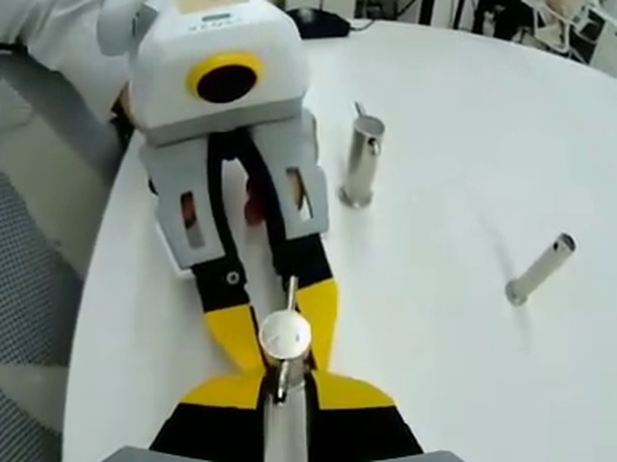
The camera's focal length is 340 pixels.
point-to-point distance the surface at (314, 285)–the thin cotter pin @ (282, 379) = 4.6 cm.
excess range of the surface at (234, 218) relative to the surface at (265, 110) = 8.8 cm.
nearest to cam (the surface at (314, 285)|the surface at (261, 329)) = The surface at (261, 329).
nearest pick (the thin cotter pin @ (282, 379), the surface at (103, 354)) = The thin cotter pin @ (282, 379).
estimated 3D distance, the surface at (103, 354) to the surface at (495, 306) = 24.6 cm.
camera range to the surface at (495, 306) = 19.8 cm.
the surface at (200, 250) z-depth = 14.4 cm.
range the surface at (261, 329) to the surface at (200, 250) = 4.8 cm.
